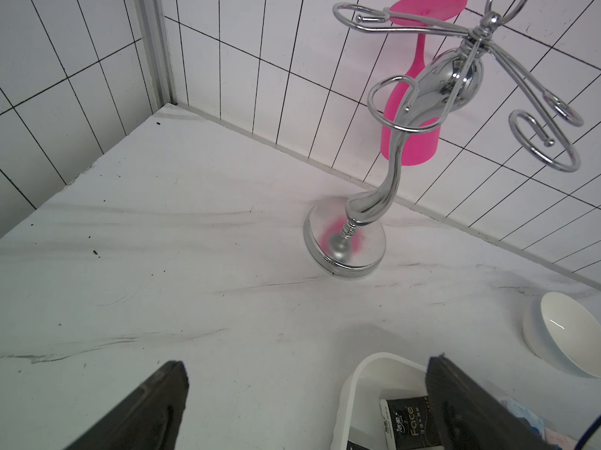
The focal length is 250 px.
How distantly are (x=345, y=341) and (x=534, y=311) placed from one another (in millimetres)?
314

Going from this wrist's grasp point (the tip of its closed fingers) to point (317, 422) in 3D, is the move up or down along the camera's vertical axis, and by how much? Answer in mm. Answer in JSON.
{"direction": "down", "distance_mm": 167}

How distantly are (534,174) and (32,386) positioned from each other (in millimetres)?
755

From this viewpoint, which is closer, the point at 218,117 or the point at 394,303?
the point at 394,303

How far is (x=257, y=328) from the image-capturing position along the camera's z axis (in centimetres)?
33.4

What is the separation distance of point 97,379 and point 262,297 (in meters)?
0.20

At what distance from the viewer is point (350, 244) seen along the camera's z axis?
16.63 inches

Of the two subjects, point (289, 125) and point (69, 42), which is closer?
point (69, 42)

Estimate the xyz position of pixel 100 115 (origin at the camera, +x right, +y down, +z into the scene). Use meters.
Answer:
(-0.341, -0.175, 0.427)

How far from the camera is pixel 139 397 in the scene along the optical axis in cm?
7.4

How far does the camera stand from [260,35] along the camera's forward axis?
0.42 metres

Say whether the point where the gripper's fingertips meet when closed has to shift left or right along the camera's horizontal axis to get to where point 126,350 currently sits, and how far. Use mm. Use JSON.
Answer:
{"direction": "left", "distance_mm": 198}

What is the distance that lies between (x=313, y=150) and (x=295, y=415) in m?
0.44

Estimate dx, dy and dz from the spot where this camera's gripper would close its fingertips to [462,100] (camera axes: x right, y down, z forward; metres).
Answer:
(0.150, -0.159, 0.140)

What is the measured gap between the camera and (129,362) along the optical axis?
280 millimetres

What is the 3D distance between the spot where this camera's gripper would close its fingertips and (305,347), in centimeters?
26.3

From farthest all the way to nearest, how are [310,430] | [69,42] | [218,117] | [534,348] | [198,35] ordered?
[218,117] → [198,35] → [534,348] → [69,42] → [310,430]

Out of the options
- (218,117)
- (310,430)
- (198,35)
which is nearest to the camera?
(310,430)

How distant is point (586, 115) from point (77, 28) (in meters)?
0.74

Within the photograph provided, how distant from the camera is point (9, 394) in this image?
24.3 centimetres

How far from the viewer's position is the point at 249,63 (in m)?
0.46

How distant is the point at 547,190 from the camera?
468 millimetres

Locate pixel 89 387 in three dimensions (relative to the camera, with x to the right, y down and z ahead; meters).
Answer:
(-0.221, 0.159, 0.261)

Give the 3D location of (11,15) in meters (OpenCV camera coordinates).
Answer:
(-0.322, -0.217, 0.278)

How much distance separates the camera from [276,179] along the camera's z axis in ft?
1.59

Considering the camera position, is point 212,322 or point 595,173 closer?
point 212,322

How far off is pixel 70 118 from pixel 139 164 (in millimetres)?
105
